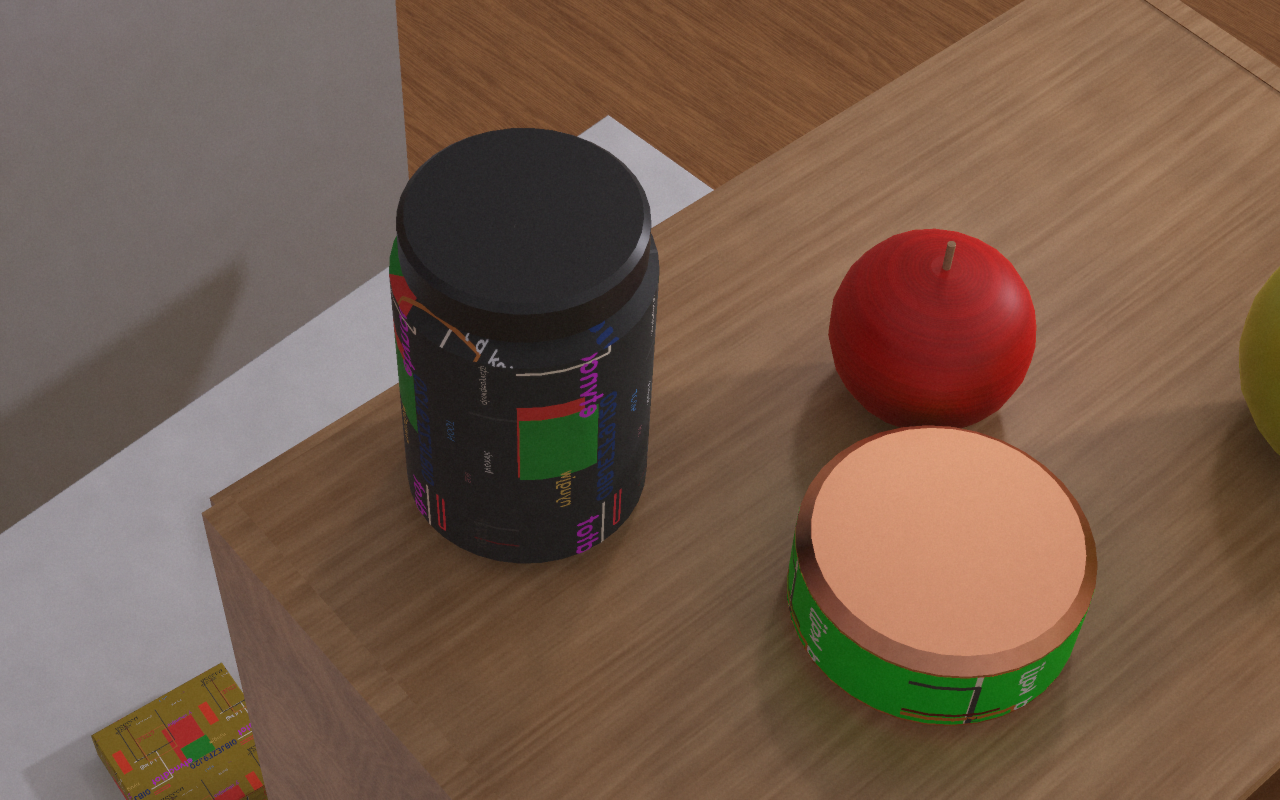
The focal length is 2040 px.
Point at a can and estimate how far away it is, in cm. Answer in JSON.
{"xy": [940, 574], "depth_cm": 56.2}
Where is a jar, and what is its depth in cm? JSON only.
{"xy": [525, 342], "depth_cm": 52.2}
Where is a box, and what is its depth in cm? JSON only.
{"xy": [186, 745], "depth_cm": 109.7}
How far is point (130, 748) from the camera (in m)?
1.094
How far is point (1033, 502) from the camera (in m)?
0.578
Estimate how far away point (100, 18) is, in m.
1.366
